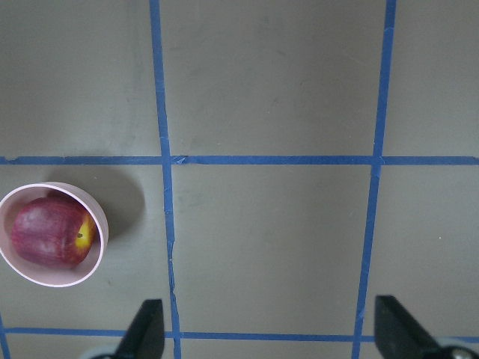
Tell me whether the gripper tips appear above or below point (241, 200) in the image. below
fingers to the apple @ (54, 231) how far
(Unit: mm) 283 mm
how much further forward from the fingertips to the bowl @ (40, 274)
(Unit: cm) 21.9 cm
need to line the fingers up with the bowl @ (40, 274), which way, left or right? left
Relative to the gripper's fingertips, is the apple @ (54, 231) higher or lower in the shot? higher
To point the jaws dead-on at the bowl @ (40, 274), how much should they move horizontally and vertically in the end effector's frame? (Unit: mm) left 238 mm, then down 71 mm
